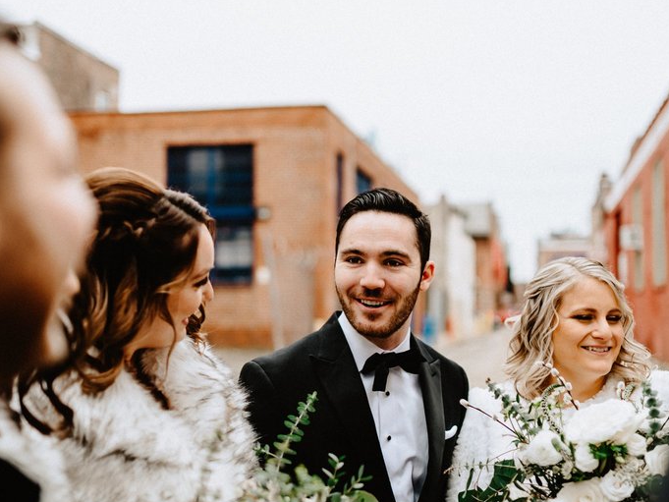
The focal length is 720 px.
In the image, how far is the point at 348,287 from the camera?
2.88m

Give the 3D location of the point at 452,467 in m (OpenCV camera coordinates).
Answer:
(0.42, 0.77, 2.50)

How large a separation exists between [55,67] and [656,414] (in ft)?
103

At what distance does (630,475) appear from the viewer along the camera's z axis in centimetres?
197

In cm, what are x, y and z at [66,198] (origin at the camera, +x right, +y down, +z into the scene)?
(-35, -7, 95)

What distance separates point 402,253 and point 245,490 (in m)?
1.44

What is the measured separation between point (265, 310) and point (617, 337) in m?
21.7

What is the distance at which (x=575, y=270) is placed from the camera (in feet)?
9.91

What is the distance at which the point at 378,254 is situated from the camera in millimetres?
2840

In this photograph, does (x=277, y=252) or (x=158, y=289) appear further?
(x=277, y=252)

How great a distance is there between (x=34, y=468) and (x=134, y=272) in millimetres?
507

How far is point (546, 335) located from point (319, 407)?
100 centimetres

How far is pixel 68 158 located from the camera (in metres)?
0.98

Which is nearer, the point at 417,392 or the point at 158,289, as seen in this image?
the point at 158,289

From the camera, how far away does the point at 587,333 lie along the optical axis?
286 cm

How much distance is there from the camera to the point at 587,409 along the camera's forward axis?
2114mm

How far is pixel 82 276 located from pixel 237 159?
81.8ft

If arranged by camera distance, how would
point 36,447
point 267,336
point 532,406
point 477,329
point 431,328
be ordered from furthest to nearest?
point 477,329 > point 431,328 > point 267,336 > point 532,406 > point 36,447

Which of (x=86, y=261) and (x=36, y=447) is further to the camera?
(x=86, y=261)

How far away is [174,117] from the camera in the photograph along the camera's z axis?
25789mm

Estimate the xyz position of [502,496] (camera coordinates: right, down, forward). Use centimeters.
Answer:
(49, 72, 207)

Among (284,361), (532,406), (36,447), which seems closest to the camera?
(36,447)

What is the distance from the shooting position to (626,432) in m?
2.00
